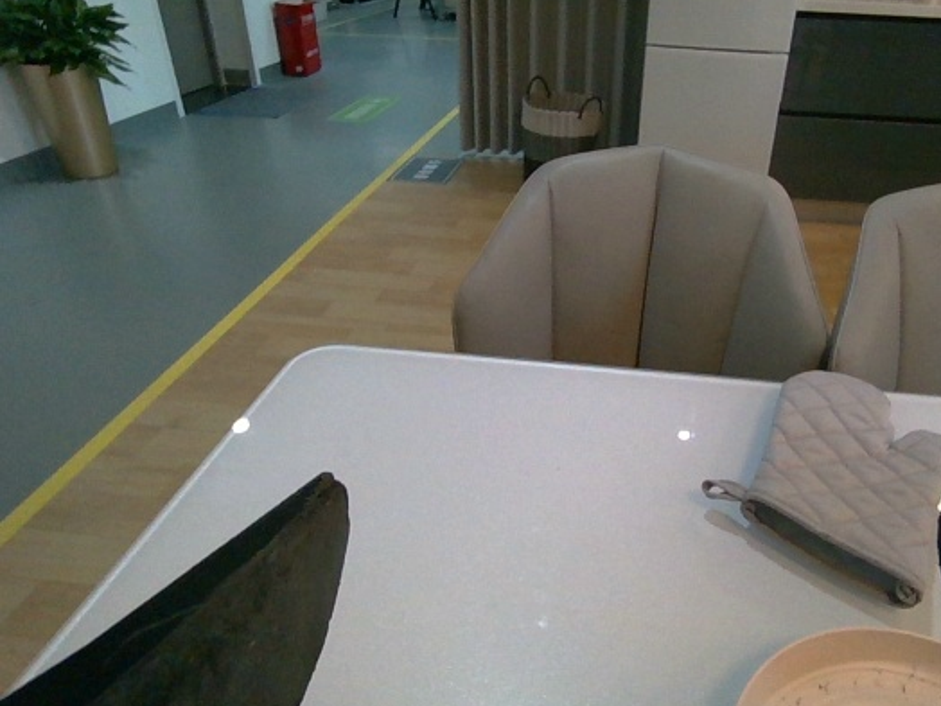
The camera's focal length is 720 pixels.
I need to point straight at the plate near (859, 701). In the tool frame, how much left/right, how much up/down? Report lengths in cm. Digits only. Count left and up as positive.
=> [-16.6, -33.2]
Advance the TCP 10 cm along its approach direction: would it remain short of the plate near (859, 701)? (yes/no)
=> yes
